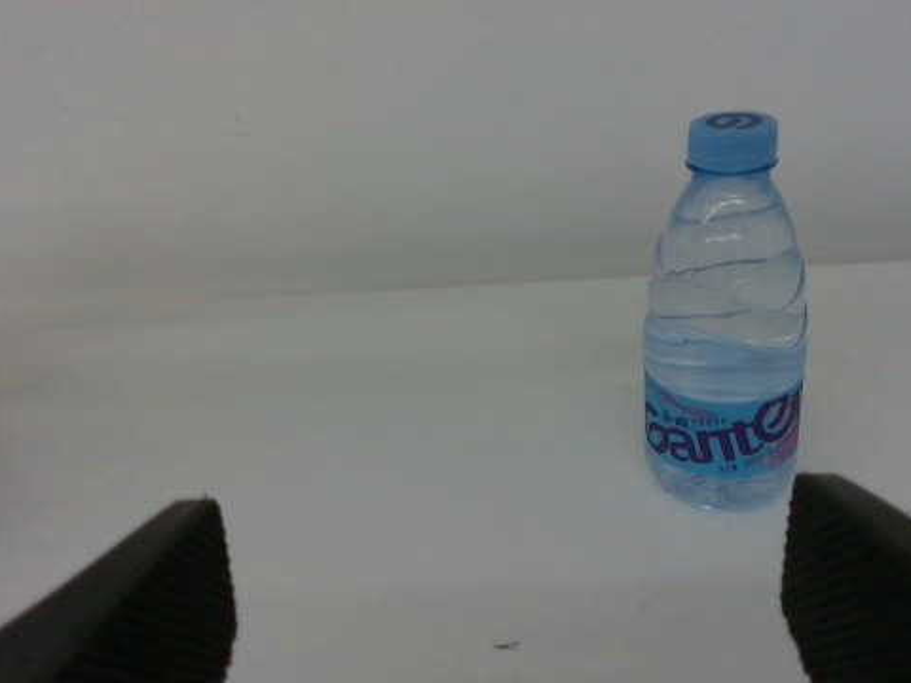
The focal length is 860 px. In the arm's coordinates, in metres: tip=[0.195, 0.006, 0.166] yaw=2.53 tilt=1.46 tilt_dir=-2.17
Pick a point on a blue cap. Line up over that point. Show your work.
Blue cap: pixel (733, 135)
Where the gripper would land: below the picture
Offset right in the picture ≈ 0.085 m
Offset up in the picture ≈ 0.217 m
Picture right, in the arm's axes = (cos(yaw), sin(yaw)) = (cos(2.53), sin(2.53)) = (-0.819, 0.574)
Picture up, in the arm's axes = (-sin(yaw), cos(yaw)) = (-0.574, -0.819)
Move = offset right * picture right + offset up * picture up = 0.085 * (-0.819, 0.574) + 0.217 * (-0.574, -0.819) = (-0.194, -0.129) m
New position = tip + move = (0.195, 0.006) + (-0.194, -0.129) = (0.001, -0.123) m
Length of the move = sqrt((-0.194)^2 + (-0.129)^2) = 0.233 m
Lined up before moving (within 0.02 m)? 0.233 >= 0.02, so no
